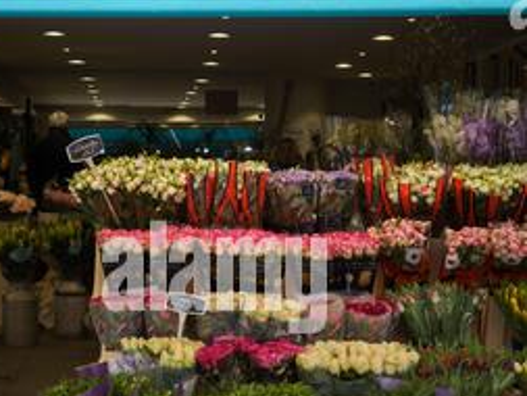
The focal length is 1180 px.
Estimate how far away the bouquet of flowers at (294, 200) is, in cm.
608.6
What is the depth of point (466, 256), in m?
5.965
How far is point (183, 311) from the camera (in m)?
5.152
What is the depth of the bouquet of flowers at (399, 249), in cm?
599.2
